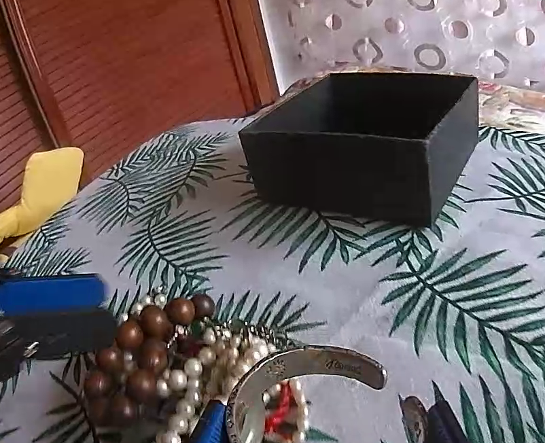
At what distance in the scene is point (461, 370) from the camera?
0.494 feet

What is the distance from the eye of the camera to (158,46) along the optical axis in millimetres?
1103

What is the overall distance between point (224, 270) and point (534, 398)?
18.3 cm

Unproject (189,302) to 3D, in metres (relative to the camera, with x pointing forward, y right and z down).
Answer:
(0.193, -0.039, 0.037)

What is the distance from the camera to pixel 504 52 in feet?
5.501

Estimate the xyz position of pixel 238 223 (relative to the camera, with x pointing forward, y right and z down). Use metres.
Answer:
(0.291, -0.024, 0.001)

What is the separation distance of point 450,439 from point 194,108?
4.201 feet

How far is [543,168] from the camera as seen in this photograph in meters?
0.257

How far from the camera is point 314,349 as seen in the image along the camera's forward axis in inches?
5.21

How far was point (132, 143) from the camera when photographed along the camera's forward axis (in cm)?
108.5

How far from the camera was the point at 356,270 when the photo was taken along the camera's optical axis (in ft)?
0.717

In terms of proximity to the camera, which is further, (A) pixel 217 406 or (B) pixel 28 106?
(B) pixel 28 106

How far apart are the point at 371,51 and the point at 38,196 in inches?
74.56

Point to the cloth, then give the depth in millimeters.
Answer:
[534, 302], 168 millimeters

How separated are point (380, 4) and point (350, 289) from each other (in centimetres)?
209.0

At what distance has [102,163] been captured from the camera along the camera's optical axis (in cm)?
101.4

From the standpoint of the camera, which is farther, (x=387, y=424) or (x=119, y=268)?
(x=119, y=268)

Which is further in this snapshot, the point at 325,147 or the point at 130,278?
the point at 130,278
